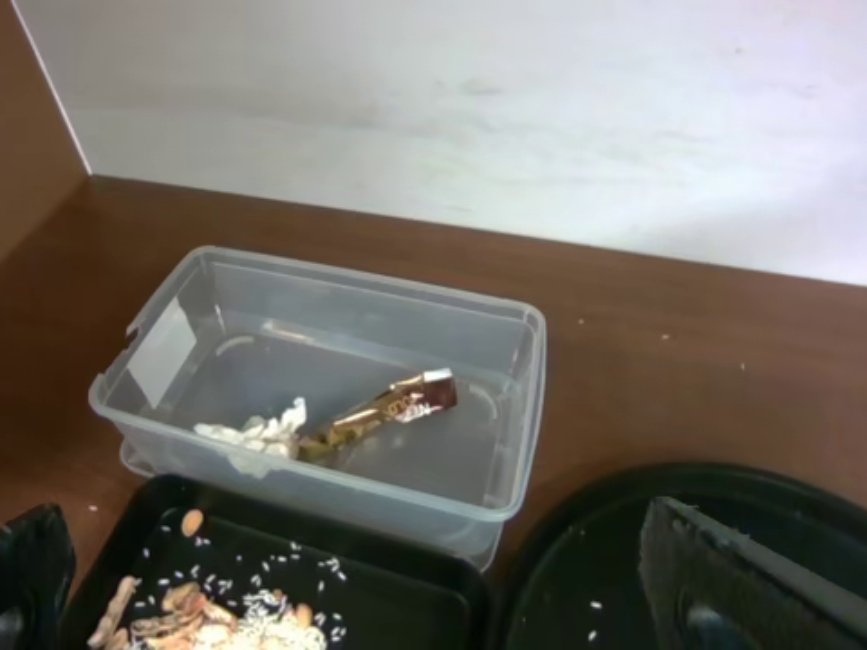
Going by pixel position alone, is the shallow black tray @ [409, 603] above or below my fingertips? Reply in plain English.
In the picture, the shallow black tray @ [409, 603] is below the fingertips.
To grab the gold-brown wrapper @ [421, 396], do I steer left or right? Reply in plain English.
Relative to the end effector, the gold-brown wrapper @ [421, 396] falls on the right.
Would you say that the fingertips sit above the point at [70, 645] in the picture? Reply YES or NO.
YES.
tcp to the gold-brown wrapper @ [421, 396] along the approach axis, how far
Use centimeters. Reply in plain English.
The forward offset of the gold-brown wrapper @ [421, 396] from the gripper's fingertips along the gripper's pointing direction is 35.2 cm.
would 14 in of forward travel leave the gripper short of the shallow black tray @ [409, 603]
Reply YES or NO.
NO
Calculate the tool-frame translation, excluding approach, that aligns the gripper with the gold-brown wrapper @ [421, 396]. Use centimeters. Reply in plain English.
The alignment correction needed for the gold-brown wrapper @ [421, 396] in the gripper's frame is 5.2 cm right and 20.1 cm down.
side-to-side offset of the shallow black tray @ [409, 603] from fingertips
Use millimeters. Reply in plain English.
The lateral offset of the shallow black tray @ [409, 603] from the gripper fingertips is 35 mm right.
